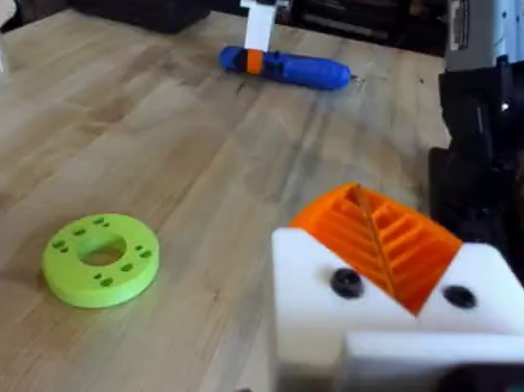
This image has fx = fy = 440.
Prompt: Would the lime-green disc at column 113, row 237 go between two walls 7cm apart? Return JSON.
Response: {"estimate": false}

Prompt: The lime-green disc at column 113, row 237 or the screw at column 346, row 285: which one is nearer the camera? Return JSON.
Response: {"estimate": "screw"}

